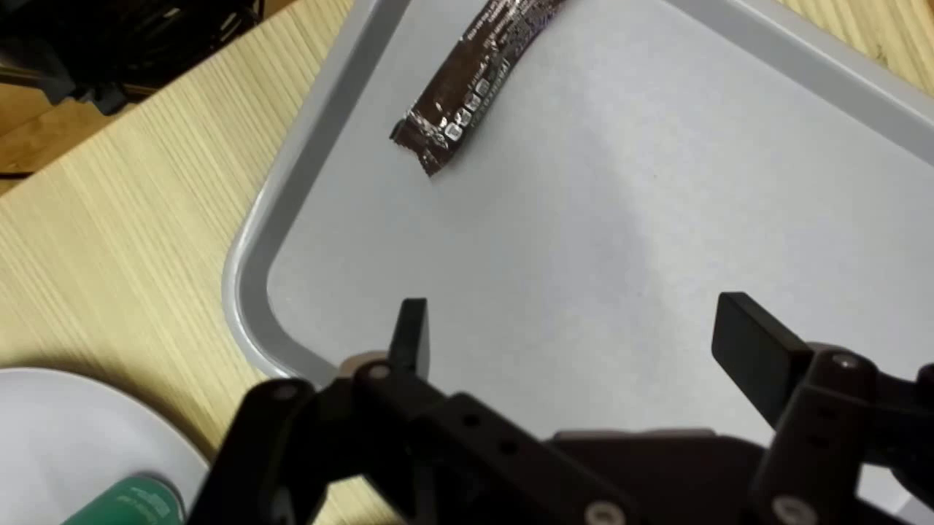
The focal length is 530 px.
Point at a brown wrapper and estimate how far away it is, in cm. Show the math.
Pixel: (442, 119)
Opposite edges: (450, 52), (499, 89)
Size in pixels = √((499 - 450)² + (89 - 52)²) = 61 px
True size ≈ 3.1 cm
Distance = focal length × true size / size in pixels = 530 × 3.1 / 61 = 26.9 cm
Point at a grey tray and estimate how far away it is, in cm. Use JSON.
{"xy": [695, 161], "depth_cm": 28.0}
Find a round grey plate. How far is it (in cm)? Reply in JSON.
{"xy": [85, 438], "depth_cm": 34.7}
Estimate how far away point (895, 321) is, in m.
0.283
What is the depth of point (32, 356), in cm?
34.6
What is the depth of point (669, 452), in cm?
9.0
